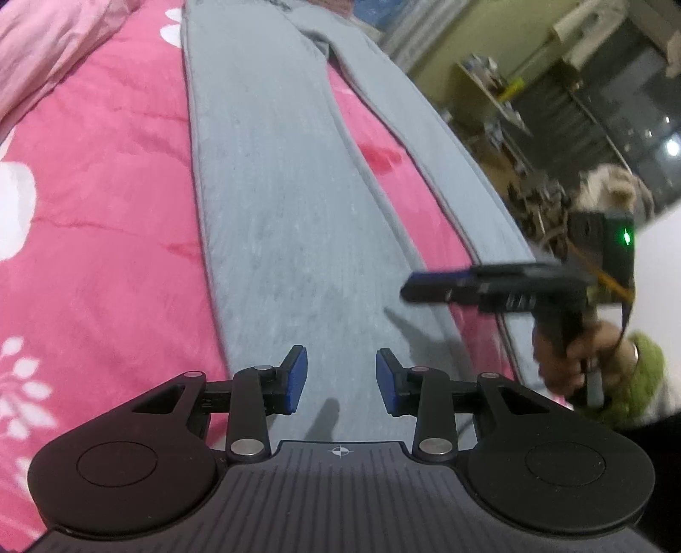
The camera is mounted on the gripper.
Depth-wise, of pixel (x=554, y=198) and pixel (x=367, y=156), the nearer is pixel (x=367, y=156).
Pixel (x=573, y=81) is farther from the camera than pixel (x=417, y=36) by 0.47 metres.
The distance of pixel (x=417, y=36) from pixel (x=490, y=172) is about 1.18 metres.
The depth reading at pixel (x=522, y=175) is 2.63 metres.
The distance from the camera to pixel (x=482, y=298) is 0.21 metres.
